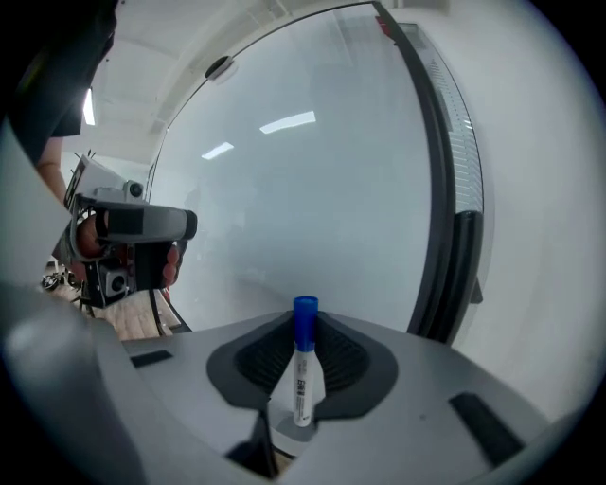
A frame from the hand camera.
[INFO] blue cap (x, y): [305, 315]
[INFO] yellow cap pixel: Not in frame.
